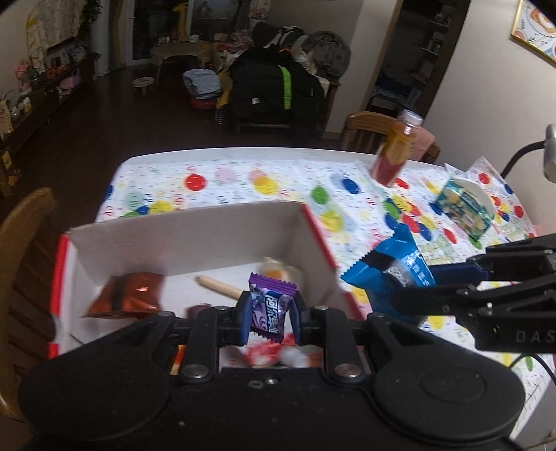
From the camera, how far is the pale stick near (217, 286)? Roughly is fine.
318 millimeters

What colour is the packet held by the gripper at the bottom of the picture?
The packet is purple.

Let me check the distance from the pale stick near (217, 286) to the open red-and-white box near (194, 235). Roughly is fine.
74 millimeters

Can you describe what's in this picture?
A black gripper holds a small packet over an open box of assorted items on a table with a dotted cloth, while another gripper at the right holds a second packet and a cluttered room lies behind.

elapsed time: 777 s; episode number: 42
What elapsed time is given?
The elapsed time is 777 s.

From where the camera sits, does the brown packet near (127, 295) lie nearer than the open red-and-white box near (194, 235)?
yes

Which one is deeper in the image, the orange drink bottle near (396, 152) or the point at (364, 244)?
the orange drink bottle near (396, 152)

